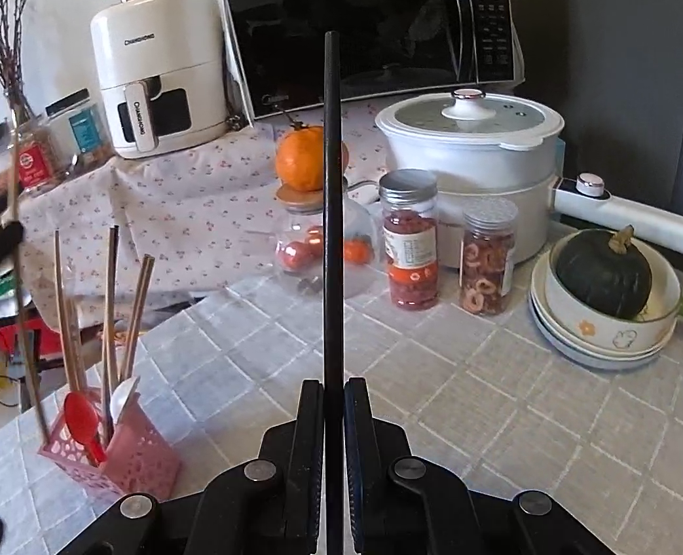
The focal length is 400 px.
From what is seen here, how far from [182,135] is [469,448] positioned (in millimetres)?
626

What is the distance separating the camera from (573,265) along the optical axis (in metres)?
0.327

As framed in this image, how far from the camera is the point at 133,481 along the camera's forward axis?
0.255 metres

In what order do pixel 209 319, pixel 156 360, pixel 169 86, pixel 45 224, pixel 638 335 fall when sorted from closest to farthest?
pixel 638 335, pixel 156 360, pixel 209 319, pixel 169 86, pixel 45 224

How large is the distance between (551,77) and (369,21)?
44.9cm

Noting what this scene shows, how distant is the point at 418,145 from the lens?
410 mm

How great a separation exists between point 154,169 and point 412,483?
69.3cm

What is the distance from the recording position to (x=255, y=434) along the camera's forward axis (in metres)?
0.348

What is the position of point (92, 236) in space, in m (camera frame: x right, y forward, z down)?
(-0.476, 0.664, -0.080)

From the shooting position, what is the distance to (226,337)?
0.461 meters

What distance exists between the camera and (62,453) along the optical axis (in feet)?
0.822

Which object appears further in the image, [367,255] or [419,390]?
[367,255]

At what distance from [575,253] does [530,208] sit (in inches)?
4.20

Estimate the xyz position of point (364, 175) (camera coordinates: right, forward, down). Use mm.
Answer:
(41, 703, -181)

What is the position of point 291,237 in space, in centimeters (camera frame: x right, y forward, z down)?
(-5.9, 46.6, -4.6)

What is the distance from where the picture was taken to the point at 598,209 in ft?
1.281

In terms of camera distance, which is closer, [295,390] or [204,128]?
[295,390]

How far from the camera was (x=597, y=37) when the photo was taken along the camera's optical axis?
20.94 inches

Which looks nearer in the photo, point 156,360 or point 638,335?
point 638,335

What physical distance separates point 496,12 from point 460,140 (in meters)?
0.355

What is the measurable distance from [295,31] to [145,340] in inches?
18.95

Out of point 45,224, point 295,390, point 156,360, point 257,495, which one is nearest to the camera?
point 257,495

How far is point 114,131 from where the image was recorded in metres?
0.609
